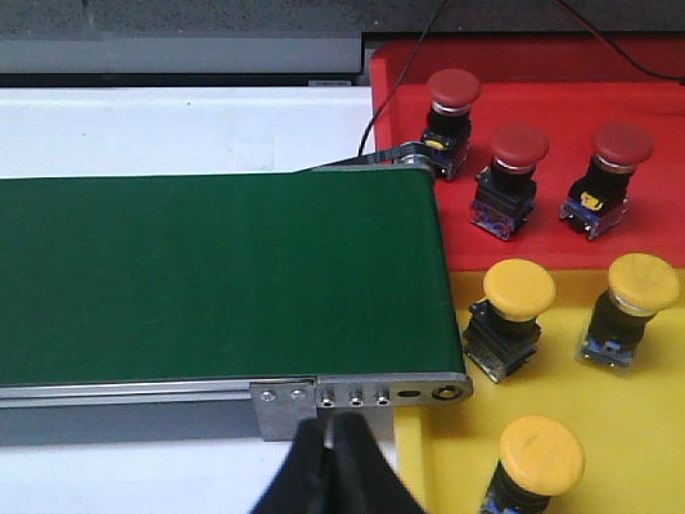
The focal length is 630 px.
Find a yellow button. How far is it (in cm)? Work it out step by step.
Position in the image: (541, 452)
Opposite edges: (515, 481), (567, 428)
Size in the image = sqrt((567 - 515)^2 + (481 - 428)^2) = 74 px
Actual size: about 3.5 cm
Depth = focal length * actual size / size in the image = 630 * 3.5 / 74 = 29.8 cm
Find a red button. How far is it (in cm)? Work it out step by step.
Position in the image: (623, 144)
Opposite edges: (594, 144), (653, 144)
Size in the image = 653 - 594 = 59 px
Actual size: about 3.6 cm
Depth = focal length * actual size / size in the image = 630 * 3.6 / 59 = 38.4 cm
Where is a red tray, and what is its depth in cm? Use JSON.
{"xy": [563, 86], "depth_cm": 56.4}
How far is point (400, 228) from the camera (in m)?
0.377
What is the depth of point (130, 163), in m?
0.519
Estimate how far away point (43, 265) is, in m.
0.363
